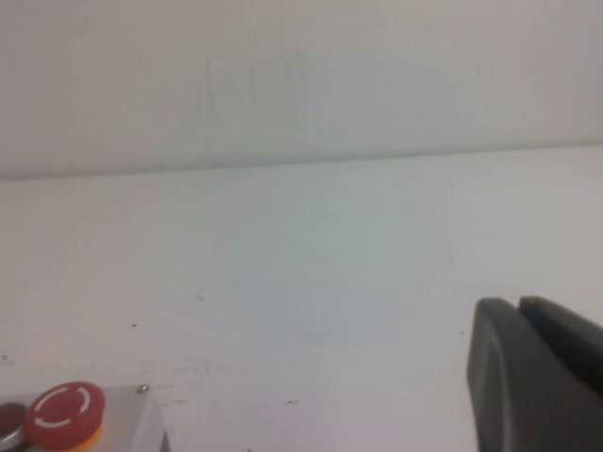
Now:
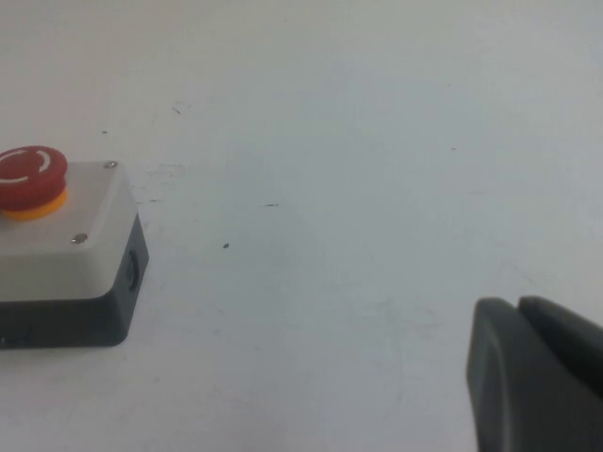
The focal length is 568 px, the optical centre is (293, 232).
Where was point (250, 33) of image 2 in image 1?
[265, 214]
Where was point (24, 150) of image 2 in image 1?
[66, 387]
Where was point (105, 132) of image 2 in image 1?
[134, 325]
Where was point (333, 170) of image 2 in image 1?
[347, 361]
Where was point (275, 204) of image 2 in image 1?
[294, 402]
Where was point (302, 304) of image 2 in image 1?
out of view
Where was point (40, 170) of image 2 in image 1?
[81, 411]
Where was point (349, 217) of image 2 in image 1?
[365, 414]
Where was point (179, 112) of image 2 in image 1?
[202, 301]
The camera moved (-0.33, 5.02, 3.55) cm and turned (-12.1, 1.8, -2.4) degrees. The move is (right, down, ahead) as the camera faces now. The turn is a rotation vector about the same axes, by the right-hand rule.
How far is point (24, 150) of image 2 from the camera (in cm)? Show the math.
In image 1: (66, 387)
Lens distortion: small
Without the rotation = (66, 387) rotated by (12.1, -1.8, 2.4) degrees = (49, 255)
Parallax in y = 255 − 150 = 105 px
Pixels from centre = 255 − 232 = 23 px
Depth = (focal length × move down − pixels from centre × move ahead) ÷ parallax = (568 × 5.02 − 23 × 3.55) ÷ 105 = (2851.36 − 81.65) ÷ 105 = 2769.71 ÷ 105 = 26.4 cm
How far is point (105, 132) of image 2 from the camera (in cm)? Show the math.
In image 1: (134, 325)
Lens distortion: small
Without the rotation = (134, 325) rotated by (12.1, -1.8, 2.4) degrees = (115, 197)
Parallax in y = 197 − 132 = 65 px
Pixels from centre = 197 − 232 = -35 px
Depth = (focal length × move down − pixels from centre × move ahead) ÷ parallax = (568 × 5.02 − (-35) × 3.55) ÷ 65 = (2851.36 − (-124.25)) ÷ 65 = 2975.61 ÷ 65 = 45.8 cm
